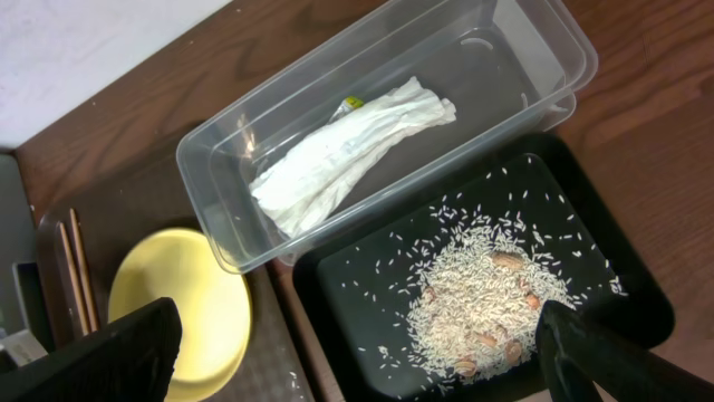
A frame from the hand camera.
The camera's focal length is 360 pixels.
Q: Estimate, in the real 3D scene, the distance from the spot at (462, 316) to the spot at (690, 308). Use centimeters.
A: around 18.1 cm
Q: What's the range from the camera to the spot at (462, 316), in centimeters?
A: around 33.6 cm
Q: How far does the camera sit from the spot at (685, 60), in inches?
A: around 12.3 in
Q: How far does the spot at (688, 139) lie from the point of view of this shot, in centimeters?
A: around 30.7 cm
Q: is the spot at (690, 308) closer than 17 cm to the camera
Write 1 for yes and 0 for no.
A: 0
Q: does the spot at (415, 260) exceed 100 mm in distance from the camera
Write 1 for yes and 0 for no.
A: 1
